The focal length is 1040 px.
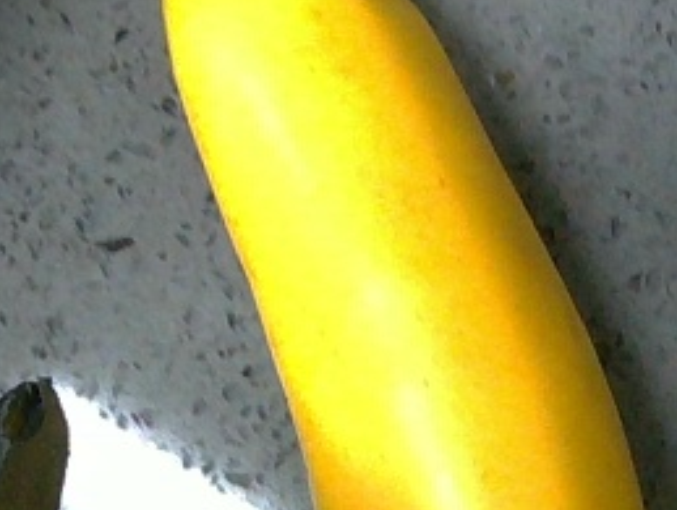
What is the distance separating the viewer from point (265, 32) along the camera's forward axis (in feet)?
0.420

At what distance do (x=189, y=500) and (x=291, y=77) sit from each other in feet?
0.225

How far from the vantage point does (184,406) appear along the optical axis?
16.1cm

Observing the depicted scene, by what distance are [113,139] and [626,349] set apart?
88 millimetres

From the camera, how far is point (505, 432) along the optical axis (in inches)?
4.53

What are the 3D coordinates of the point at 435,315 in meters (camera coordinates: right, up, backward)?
(0.011, -0.007, -0.118)

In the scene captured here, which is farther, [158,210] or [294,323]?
[158,210]

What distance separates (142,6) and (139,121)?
0.021m

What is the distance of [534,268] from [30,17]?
0.104m

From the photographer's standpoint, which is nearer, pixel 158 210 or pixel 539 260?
pixel 539 260

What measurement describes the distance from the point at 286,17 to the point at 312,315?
1.46 inches

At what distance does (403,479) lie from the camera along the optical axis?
0.117m

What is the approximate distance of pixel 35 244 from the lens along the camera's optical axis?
0.171 metres

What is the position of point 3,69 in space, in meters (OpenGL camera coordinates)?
(-0.058, 0.032, -0.179)

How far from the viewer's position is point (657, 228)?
0.151 metres

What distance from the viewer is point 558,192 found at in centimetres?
15.5

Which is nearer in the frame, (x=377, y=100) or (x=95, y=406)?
(x=377, y=100)

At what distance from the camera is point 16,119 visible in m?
0.176

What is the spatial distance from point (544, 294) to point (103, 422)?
7.5 centimetres

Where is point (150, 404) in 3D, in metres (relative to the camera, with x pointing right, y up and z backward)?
(-0.029, -0.023, -0.162)

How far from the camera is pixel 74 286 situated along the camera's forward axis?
0.552 feet
